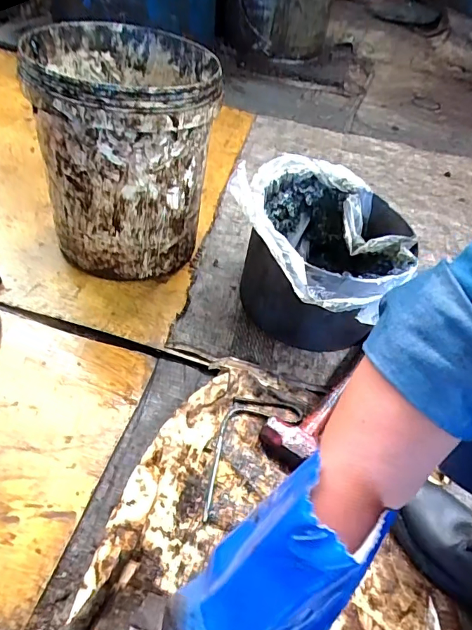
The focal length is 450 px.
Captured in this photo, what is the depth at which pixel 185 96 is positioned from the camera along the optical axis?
628mm

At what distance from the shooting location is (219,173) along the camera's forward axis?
42.26 inches

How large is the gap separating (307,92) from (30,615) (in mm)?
1292

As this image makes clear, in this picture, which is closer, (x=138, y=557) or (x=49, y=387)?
(x=138, y=557)

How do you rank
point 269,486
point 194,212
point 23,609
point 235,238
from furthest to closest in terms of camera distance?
point 235,238 → point 194,212 → point 269,486 → point 23,609

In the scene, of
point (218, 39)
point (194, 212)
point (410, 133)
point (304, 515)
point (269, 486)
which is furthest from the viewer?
point (218, 39)

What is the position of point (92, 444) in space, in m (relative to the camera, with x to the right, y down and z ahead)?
(-0.197, 0.177, 0.615)

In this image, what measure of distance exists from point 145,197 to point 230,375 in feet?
1.011

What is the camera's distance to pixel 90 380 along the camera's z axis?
26.97 inches

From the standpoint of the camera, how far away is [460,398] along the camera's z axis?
262mm

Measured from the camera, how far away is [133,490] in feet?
1.792

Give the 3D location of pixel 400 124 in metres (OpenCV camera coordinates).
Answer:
(0.443, -0.513, 1.208)

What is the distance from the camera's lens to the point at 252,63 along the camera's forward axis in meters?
1.380

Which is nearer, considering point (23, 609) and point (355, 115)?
point (23, 609)

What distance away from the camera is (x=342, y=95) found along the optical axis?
1260mm

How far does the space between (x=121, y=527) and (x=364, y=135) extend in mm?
1063

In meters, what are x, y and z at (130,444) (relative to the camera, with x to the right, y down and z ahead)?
(-0.146, 0.179, 0.622)

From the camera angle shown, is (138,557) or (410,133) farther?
(410,133)

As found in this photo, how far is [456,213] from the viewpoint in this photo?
103.0cm

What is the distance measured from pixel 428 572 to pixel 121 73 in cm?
95.0

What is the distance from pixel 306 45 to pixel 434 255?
0.794 m

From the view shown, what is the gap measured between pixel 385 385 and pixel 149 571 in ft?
1.276

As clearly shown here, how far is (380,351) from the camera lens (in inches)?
11.39
